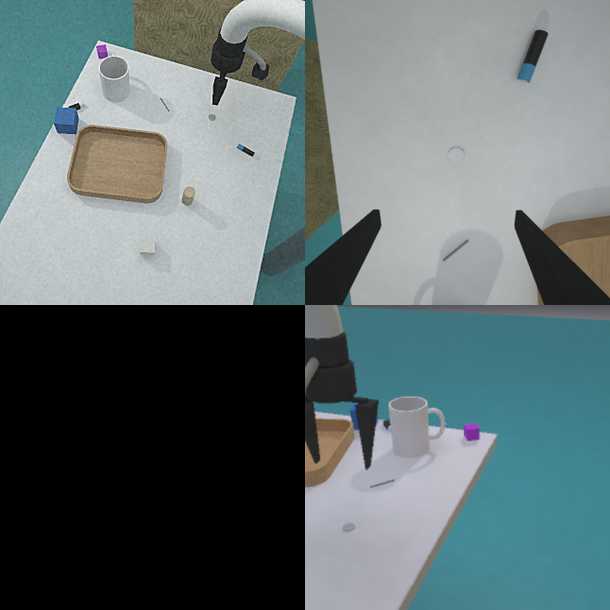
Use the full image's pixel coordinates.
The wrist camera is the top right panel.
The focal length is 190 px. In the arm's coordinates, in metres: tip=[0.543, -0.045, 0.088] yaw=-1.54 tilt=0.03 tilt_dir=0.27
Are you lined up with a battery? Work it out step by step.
Battery: pixel (532, 55)
Spot straight below the gripper: (452, 159)
Gap right in the image ≈ 0.084 m
Gap up in the image ≈ 0.117 m
Image right, in the arm's axes = (cos(yaw), sin(yaw)) = (cos(-1.54), sin(-1.54)) = (0.031, -1.000)
Image up, in the arm's axes = (-sin(yaw), cos(yaw)) = (1.000, 0.031)
Move = gap right × image right + gap up × image up = 0.084 × (0.031, -1.000) + 0.117 × (1.000, 0.031) = (0.120, -0.080) m
Goal = tip + move = (0.543, -0.045) + (0.120, -0.080) = (0.663, -0.125) m
Length of the move = √(0.120² + (-0.080)²) = 0.144 m
Lined up (within 0.02 m)? 0.144 ≥ 0.02, so no
